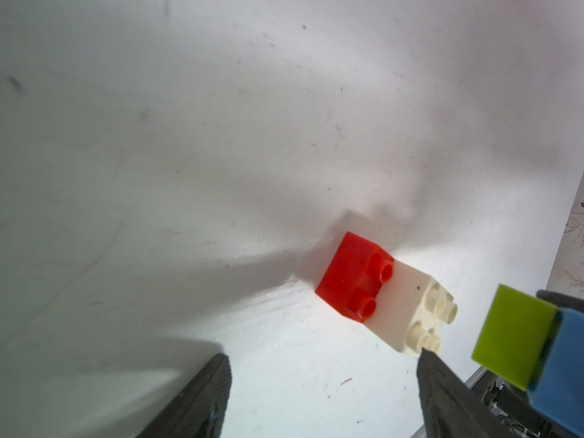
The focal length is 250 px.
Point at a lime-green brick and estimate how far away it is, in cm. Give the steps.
Pixel: (521, 316)
Edges: (498, 374), (530, 295)
Span in pixels = √((530 - 498)² + (374 - 295)²) = 85 px
True span ≈ 3.0 cm
Depth = focal length · true span / span in pixels = 250 · 3.0 / 85 = 8.8 cm
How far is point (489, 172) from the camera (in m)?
0.195
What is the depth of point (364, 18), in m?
0.093
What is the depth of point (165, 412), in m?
0.067
